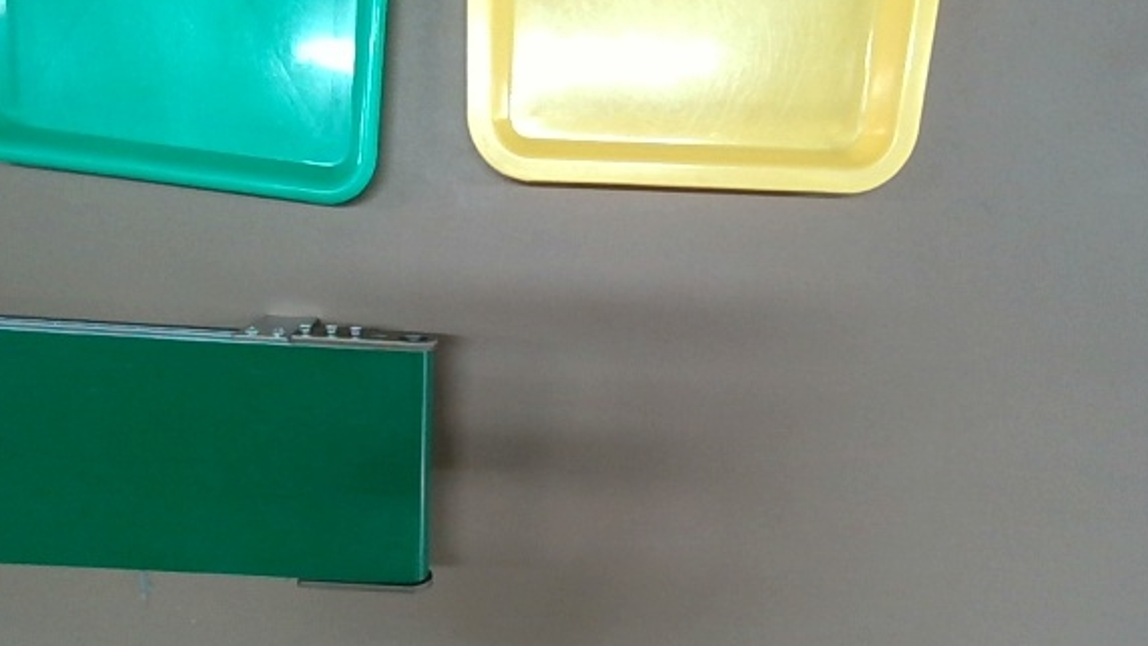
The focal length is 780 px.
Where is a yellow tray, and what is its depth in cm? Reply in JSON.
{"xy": [711, 43], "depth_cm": 46.3}
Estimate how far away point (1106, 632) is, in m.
0.582
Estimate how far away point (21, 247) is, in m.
0.493
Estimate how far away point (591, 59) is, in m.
0.465
